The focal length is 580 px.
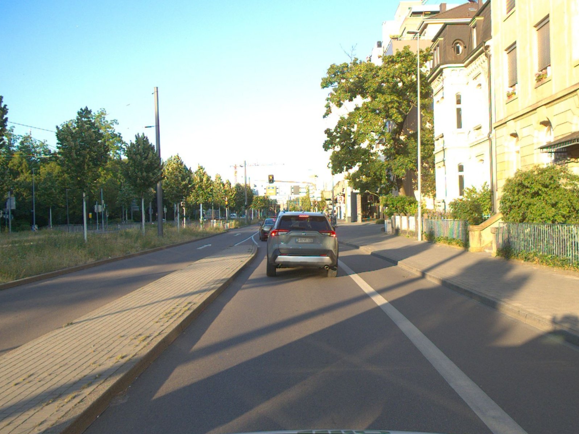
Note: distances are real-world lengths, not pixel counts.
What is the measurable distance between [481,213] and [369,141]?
54.4ft

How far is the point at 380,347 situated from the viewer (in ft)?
23.1

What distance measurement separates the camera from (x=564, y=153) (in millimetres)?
21400

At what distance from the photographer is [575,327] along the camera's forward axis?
7559 mm

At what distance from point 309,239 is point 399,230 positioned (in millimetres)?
24085

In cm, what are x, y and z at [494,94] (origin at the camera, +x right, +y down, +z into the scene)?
(1035, -591, 2910)

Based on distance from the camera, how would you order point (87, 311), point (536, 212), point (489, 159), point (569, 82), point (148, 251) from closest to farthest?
1. point (87, 311)
2. point (536, 212)
3. point (569, 82)
4. point (148, 251)
5. point (489, 159)

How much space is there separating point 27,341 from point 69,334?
2.51ft

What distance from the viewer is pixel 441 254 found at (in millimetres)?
20698

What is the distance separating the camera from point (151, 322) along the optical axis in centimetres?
827

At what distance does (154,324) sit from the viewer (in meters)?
8.01

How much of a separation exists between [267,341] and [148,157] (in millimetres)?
29952

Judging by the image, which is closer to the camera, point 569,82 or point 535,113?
point 569,82

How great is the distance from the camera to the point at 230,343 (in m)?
7.24

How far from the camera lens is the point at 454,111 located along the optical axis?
3368 centimetres

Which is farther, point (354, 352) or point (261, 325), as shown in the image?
point (261, 325)

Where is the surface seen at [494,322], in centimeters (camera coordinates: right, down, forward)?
(312, 153, 877)

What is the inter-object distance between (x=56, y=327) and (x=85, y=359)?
3.06 metres

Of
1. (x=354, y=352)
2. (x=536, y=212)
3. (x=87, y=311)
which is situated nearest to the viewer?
(x=354, y=352)

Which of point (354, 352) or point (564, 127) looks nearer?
point (354, 352)

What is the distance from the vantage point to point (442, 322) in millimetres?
8654

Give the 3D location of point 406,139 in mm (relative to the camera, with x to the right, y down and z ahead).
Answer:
(9400, -5930, 46491)

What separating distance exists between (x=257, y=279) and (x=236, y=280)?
0.51 meters
